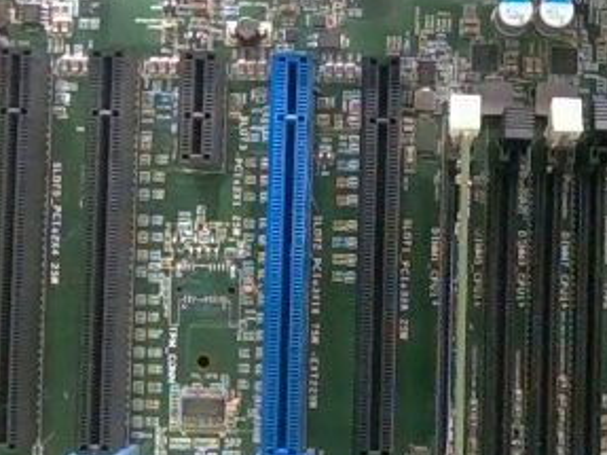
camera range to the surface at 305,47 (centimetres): 20
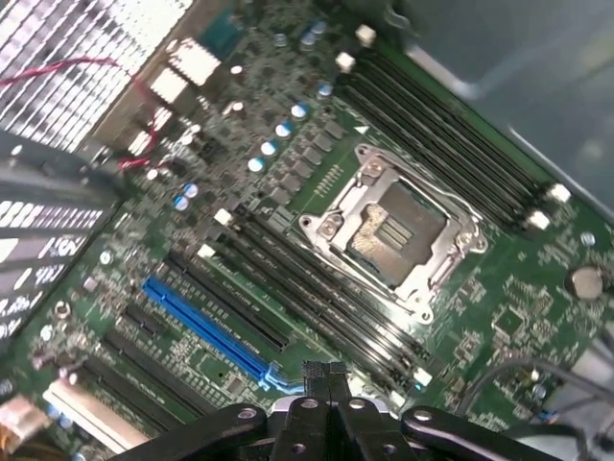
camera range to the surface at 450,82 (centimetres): 23
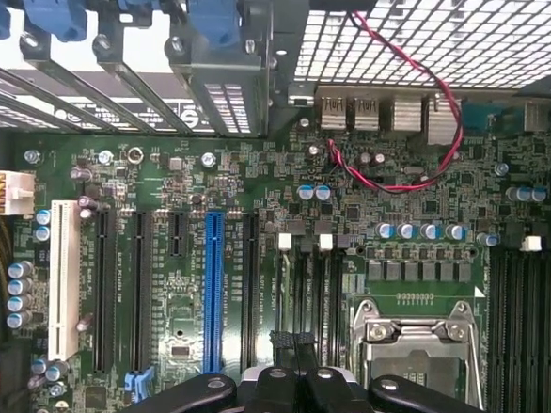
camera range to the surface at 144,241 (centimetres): 21
